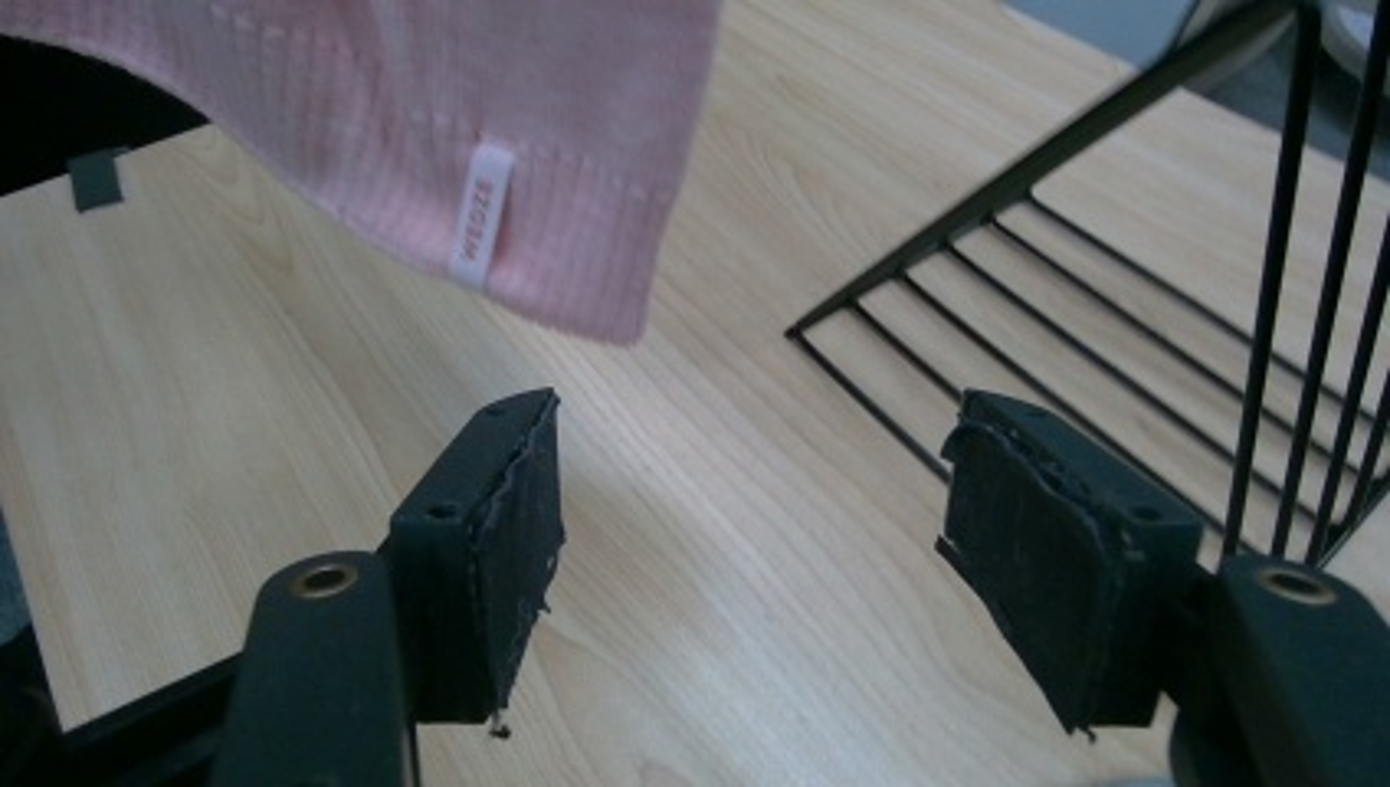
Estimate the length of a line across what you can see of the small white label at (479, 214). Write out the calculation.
Actual size: about 3.3 cm
Endpoints: (464, 284), (495, 147)
Size in the image = sqrt((495 - 464)^2 + (284 - 147)^2) = 140 px
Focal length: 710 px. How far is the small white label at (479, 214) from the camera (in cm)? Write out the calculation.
Depth = focal length * actual size / size in the image = 710 * 3.3 / 140 = 16.7 cm
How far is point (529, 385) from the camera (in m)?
0.29
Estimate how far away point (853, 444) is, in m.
0.28
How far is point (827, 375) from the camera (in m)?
0.29
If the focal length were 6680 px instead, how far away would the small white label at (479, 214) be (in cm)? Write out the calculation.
Depth = focal length * actual size / size in the image = 6680 * 3.3 / 140 = 157.5 cm
